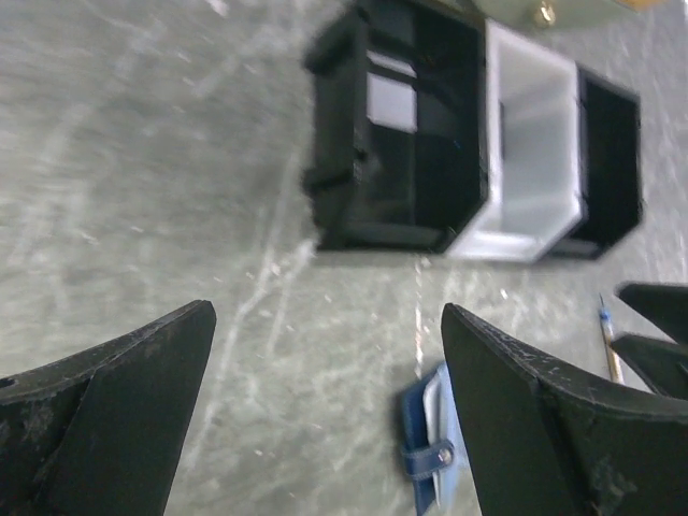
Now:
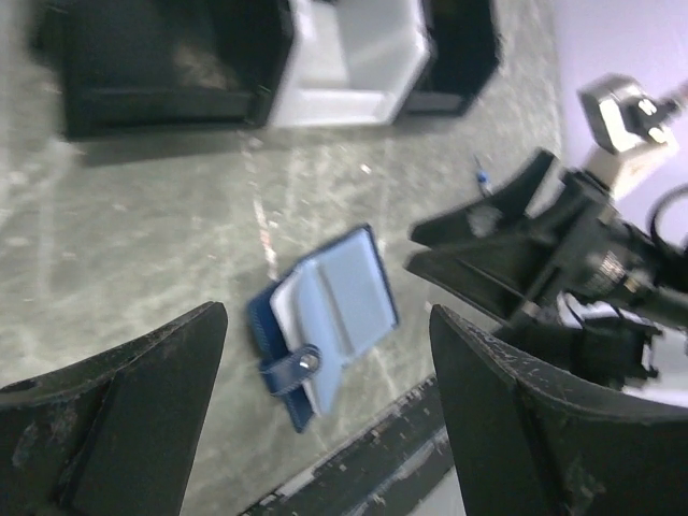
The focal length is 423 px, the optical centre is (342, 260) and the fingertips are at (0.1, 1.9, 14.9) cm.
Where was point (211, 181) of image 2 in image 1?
[389, 288]
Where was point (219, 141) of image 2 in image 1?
[402, 259]
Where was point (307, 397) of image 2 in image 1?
[434, 487]
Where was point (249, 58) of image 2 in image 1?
[444, 204]
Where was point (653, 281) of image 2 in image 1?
out of view
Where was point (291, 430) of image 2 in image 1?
[406, 514]
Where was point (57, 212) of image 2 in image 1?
[291, 296]
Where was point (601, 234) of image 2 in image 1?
out of view
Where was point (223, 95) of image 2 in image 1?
[419, 230]
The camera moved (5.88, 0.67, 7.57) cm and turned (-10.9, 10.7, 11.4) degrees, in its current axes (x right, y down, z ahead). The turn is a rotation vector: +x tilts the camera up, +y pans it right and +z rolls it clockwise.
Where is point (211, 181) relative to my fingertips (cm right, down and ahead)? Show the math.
Match in image 1: (389, 288)
Lens distortion: small
Without the rotation = (389, 288) rotated by (10.9, -10.7, -11.4) degrees = (307, 206)
Disparity in x = 307 − 211 = 96 px
Pixels from centre = 307 − 342 = -35 px
Depth = (focal length × move right − pixels from centre × move ahead) / disparity = (423 × 5.88 − (-35) × 7.57) / 96 = (2487.24 − (-264.95)) / 96 = 2752.19 / 96 = 28.7 cm
Right of the camera = (x − centre x) × depth / focal length = (211 − 342) × 28.7 / 423 = -8.9 cm
Down from the camera = (y − centre y) × depth / focal length = (181 − 260) × 28.7 / 423 = -5.4 cm
From the fingertips = (right, down, depth) − fingertips = (-8.9, -5.4, 28.7) − (0.1, 1.9, 14.9) = (-9.0, -7.3, 13.8) cm
Between the fingers? no
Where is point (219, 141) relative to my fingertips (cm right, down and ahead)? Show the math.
Match in image 1: (402, 259)
Lens distortion: small
Without the rotation = (402, 259) rotated by (10.9, -10.7, -11.4) degrees = (314, 174)
Disparity in x = 314 − 219 = 95 px
Pixels from centre = 314 − 342 = -28 px
Depth = (focal length × move right − pixels from centre × move ahead) / disparity = (423 × 5.88 − (-28) × 7.57) / 95 = (2487.24 − (-211.96)) / 95 = 2699.2 / 95 = 28.4 cm
Right of the camera = (x − centre x) × depth / focal length = (219 − 342) × 28.4 / 423 = -8.3 cm
Down from the camera = (y − centre y) × depth / focal length = (141 − 260) × 28.4 / 423 = -8.0 cm
From the fingertips = (right, down, depth) − fingertips = (-8.3, -8.0, 28.4) − (0.1, 1.9, 14.9) = (-8.4, -9.9, 13.5) cm
Between the fingers? no
